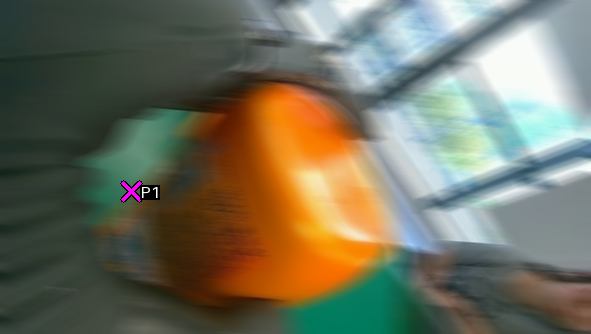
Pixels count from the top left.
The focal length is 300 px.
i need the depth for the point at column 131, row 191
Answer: Roughly 34.7 cm from the viewpoint.
